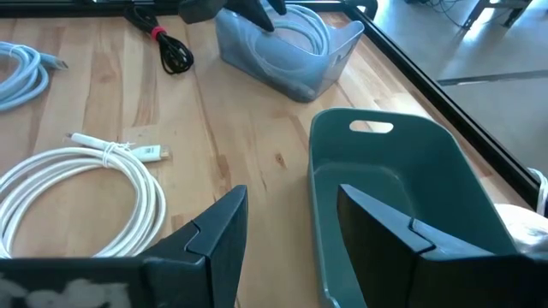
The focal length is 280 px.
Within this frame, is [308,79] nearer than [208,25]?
Yes

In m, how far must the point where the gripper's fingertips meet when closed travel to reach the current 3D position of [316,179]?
0.209

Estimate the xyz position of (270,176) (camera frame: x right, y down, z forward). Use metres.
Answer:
(-0.003, 0.026, 0.312)

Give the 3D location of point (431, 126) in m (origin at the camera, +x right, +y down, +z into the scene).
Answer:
(0.161, -0.028, 0.281)

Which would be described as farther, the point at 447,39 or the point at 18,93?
the point at 447,39

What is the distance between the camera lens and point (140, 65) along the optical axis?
41.1 cm

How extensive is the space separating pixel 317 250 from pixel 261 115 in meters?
0.202

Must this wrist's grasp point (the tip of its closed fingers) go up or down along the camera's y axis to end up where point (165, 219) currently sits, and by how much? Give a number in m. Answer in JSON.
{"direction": "down", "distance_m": 0.045}

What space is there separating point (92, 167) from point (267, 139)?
0.635 ft

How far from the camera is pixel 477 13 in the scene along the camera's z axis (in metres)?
2.724

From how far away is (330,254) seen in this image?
262 mm

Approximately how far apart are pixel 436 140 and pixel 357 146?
0.078 metres

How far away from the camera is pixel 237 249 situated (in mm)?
85

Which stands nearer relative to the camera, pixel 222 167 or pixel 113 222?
pixel 113 222

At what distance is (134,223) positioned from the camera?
249mm

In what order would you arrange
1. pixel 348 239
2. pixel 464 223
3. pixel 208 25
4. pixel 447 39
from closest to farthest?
pixel 348 239, pixel 464 223, pixel 208 25, pixel 447 39

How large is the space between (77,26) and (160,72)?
7.39 inches

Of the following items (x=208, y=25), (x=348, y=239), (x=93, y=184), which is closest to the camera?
(x=348, y=239)

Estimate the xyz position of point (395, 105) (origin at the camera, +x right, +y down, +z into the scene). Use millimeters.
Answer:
(188, -73, 425)

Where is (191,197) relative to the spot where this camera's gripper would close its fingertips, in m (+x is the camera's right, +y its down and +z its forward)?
(-0.093, 0.026, 0.174)

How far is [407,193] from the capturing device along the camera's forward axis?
1.028ft

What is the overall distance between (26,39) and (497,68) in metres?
2.994

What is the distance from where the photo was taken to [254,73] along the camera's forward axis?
41.6cm

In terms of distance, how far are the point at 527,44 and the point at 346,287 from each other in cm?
362.1

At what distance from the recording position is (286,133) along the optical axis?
35.9 centimetres

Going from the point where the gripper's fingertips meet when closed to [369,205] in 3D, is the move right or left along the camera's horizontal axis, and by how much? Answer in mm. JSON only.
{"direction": "right", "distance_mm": 20}

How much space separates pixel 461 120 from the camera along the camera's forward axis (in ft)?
1.317
